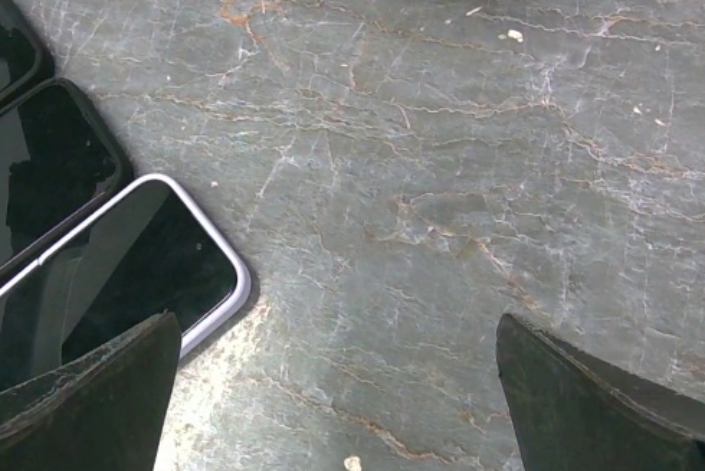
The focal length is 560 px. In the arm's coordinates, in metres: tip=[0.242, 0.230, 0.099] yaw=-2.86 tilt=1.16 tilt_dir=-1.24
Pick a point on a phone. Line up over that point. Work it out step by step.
Phone: at (25, 176)
Going straight down, the gripper lands at: (363, 362)
Offset right in the image ~ -0.154 m
Offset up in the image ~ 0.086 m
Image right, in the arm's axes = (cos(yaw), sin(yaw)) = (cos(-2.86), sin(-2.86)) = (-0.961, -0.278)
Image up, in the arm's axes = (-sin(yaw), cos(yaw)) = (0.278, -0.961)
Move = offset right * image right + offset up * image up = -0.154 * (-0.961, -0.278) + 0.086 * (0.278, -0.961) = (0.172, -0.040) m
New position = tip + move = (0.242, 0.230) + (0.172, -0.040) = (0.414, 0.190) m
Distance to move = sqrt(0.172**2 + (-0.040)**2) = 0.177 m
Lined up before moving (within 0.02 m)? 0.177 >= 0.02, so no
